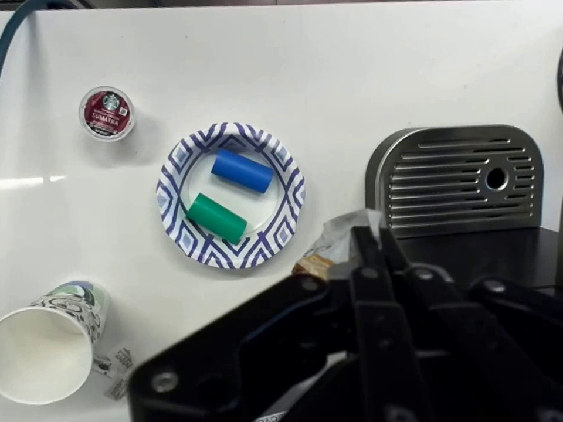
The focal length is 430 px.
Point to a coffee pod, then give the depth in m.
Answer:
[107, 113], 0.404 m

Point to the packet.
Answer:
(339, 234)

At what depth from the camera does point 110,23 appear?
17.06 inches

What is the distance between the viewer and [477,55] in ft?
1.606

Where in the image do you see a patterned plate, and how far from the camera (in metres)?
[289, 234], 0.456 metres

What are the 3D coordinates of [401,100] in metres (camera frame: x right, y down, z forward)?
(0.136, -0.125, 0.485)

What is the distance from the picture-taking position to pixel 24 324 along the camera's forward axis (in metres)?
0.394

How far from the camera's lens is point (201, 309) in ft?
1.621

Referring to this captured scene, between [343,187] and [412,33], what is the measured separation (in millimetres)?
186

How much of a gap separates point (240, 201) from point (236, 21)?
0.617ft

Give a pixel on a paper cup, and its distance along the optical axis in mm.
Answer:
(39,354), 417 mm

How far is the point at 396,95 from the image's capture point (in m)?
0.483

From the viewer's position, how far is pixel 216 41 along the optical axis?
449 mm

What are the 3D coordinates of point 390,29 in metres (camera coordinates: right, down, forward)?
(0.120, -0.200, 0.471)

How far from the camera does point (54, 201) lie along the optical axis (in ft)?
1.486

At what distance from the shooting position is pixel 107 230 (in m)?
0.465

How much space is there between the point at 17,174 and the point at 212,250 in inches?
8.31

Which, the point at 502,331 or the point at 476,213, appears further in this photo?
the point at 476,213

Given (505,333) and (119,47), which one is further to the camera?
(119,47)

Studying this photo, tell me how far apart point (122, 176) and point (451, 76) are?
0.382m

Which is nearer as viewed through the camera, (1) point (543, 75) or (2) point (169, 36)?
(2) point (169, 36)
